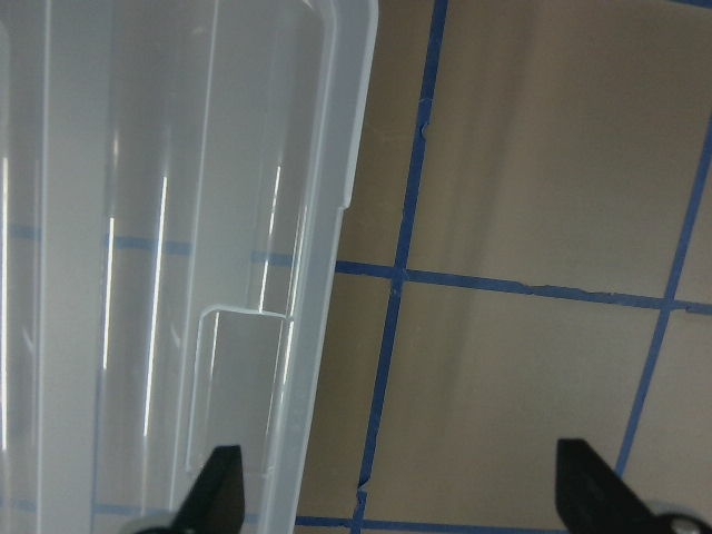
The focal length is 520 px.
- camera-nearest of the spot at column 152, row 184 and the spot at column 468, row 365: The spot at column 152, row 184.
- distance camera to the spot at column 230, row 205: 395 millimetres.
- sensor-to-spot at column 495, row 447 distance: 468 millimetres.
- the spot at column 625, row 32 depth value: 390 millimetres.
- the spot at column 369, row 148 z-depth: 395 millimetres.
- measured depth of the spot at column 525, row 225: 420 millimetres.
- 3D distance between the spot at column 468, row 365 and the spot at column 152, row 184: 295 millimetres.
